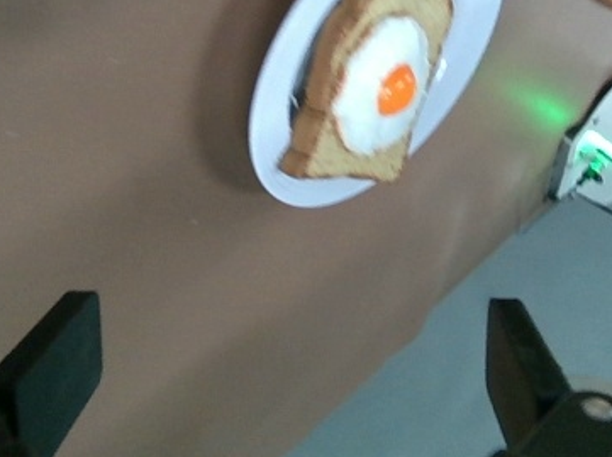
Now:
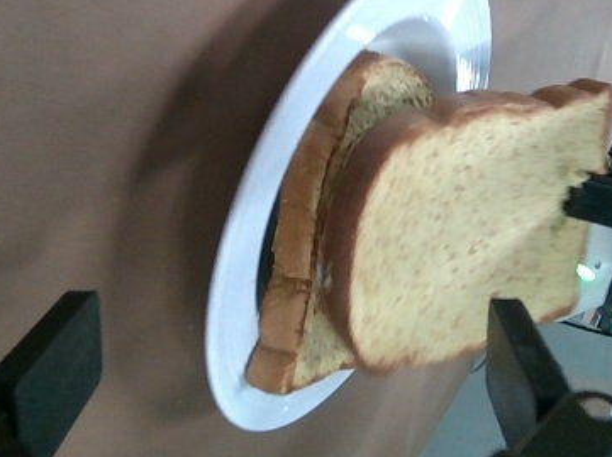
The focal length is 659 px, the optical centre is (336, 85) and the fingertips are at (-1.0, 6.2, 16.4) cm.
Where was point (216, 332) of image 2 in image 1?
[256, 131]
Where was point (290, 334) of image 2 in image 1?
[307, 142]
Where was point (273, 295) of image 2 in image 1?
[300, 118]
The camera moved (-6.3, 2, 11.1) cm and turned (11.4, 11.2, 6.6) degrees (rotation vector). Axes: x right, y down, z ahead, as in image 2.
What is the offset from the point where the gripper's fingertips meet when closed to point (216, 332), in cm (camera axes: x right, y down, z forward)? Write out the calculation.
In image 1: (256, 131)
Lens distortion: small
Corrected for the turn = (256, 131) rotated by (-11.4, -11.2, -6.6) degrees = (129, 289)
Parallax in x = 129 - 216 = -87 px
Pixels from centre = 129 - 336 = -207 px
Depth = (focal length * move right - pixels from centre * move ahead) / parallax = (659 * (-6.3) - (-207) * 11.1) / (-87) = (-4151.7 - (-2297.7)) / (-87) = -1854 / (-87) = 21.3 cm
Right of the camera = (x - centre x) * depth / focal length = (216 - 336) * 21.3 / 659 = -3.9 cm
Down from the camera = (y - centre y) * depth / focal length = (332 - 85) * 21.3 / 659 = 8.0 cm
Offset = (right, down, depth) - fingertips = (-3.9, 8.0, 21.3) - (-1.0, 6.2, 16.4) = (-2.9, 1.8, 4.9) cm
Between the fingers? no
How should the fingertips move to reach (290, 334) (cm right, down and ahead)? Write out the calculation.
In image 1: (307, 142)
Lens distortion: small
Corrected for the turn = (307, 142) rotated by (-11.4, -11.2, -6.6) degrees = (186, 293)
Parallax in x = 186 - 290 = -104 px
Pixels from centre = 186 - 336 = -150 px
Depth = (focal length * move right - pixels from centre * move ahead) / parallax = (659 * (-6.3) - (-150) * 11.1) / (-104) = (-4151.7 - (-1665)) / (-104) = -2486.7 / (-104) = 23.9 cm
Right of the camera = (x - centre x) * depth / focal length = (290 - 336) * 23.9 / 659 = -1.7 cm
Down from the camera = (y - centre y) * depth / focal length = (334 - 85) * 23.9 / 659 = 9.0 cm
Offset = (right, down, depth) - fingertips = (-1.7, 9.0, 23.9) - (-1.0, 6.2, 16.4) = (-0.7, 2.8, 7.5) cm
Between the fingers? no
